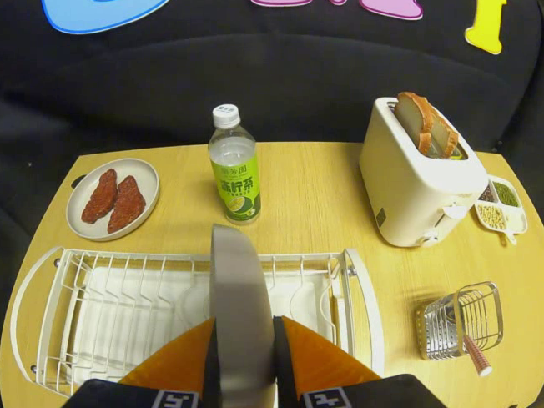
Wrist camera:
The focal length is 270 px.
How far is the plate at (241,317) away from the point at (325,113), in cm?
56 cm
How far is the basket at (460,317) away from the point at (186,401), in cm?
30 cm
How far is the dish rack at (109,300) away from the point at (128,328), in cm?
6 cm
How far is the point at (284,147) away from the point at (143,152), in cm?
32 cm
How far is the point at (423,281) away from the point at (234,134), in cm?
36 cm
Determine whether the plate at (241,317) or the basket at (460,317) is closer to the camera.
the plate
